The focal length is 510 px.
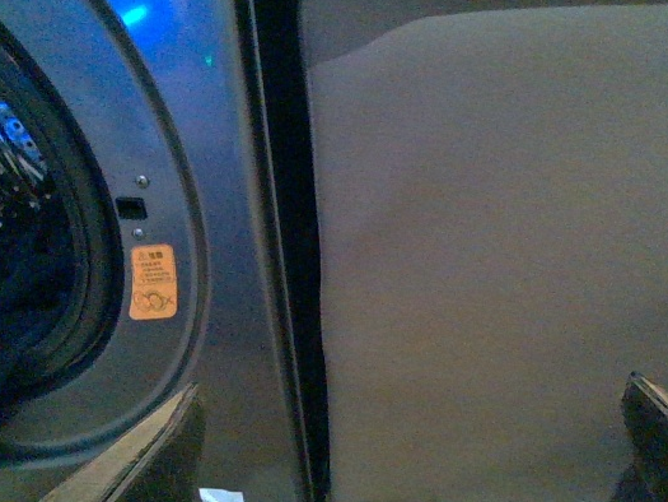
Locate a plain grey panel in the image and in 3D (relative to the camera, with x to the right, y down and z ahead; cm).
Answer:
(501, 284), at (11.6, 2.3, 34.4)

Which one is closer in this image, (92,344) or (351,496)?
(92,344)

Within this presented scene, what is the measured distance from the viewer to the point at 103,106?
0.309 meters

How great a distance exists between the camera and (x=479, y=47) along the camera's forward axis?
10.97 inches

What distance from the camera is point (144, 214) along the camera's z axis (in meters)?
0.341

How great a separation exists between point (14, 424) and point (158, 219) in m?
0.272

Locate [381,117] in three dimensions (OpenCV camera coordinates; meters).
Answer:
(0.029, -0.080, 0.307)

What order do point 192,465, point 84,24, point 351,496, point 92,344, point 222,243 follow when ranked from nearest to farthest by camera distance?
point 192,465 → point 84,24 → point 222,243 → point 92,344 → point 351,496

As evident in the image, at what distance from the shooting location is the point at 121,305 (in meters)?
0.380

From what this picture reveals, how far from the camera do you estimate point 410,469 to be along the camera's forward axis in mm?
460

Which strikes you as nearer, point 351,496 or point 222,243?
point 222,243

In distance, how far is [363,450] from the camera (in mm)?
457

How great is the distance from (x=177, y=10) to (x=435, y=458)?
1.300 feet

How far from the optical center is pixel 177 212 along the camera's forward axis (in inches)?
13.23

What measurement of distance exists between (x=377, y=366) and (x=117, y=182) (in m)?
0.230

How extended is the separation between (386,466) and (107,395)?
0.834 feet

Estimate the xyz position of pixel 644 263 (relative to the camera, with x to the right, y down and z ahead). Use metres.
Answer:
(0.205, 0.008, 0.323)

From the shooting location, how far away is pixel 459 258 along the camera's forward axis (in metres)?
0.340
